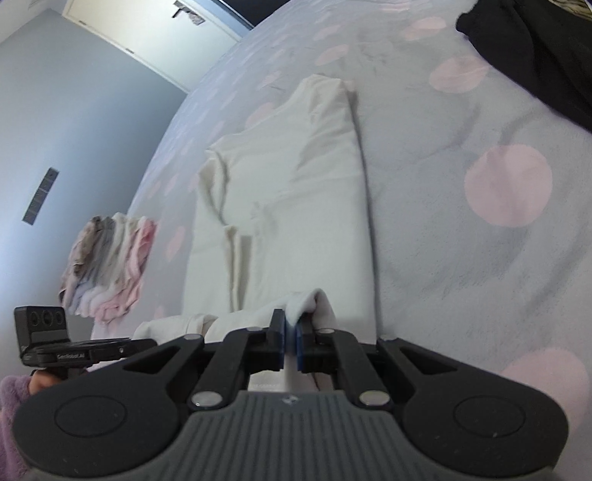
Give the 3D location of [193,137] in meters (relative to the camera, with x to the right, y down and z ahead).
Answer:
(-0.299, -0.307, 0.769)

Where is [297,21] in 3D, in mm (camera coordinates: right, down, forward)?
(7, -712, 728)

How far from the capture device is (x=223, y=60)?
1252mm

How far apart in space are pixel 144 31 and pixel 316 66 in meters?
2.575

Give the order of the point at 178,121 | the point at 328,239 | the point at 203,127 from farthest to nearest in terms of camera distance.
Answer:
the point at 178,121 → the point at 203,127 → the point at 328,239

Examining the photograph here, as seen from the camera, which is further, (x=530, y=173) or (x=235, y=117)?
(x=235, y=117)

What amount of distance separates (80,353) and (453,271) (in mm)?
328

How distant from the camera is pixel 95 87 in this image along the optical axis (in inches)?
68.27

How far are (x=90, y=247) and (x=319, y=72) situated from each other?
0.582 metres

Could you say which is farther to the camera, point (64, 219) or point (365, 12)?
point (64, 219)

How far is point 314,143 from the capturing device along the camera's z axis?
0.280 meters

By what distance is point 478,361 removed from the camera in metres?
0.131

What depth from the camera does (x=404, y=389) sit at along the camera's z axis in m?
0.060

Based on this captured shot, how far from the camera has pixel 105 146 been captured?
1.794 m

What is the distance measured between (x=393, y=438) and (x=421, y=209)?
7.35 inches

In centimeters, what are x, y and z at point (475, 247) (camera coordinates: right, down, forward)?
(11.8, 0.4, 16.1)

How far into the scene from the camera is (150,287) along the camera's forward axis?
502 millimetres

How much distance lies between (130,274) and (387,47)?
650mm

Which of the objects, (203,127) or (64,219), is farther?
(64,219)

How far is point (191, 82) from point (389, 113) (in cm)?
285.4

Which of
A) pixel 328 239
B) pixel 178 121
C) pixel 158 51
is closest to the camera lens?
pixel 328 239

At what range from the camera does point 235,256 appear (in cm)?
30.9

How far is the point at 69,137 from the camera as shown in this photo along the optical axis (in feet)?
5.098
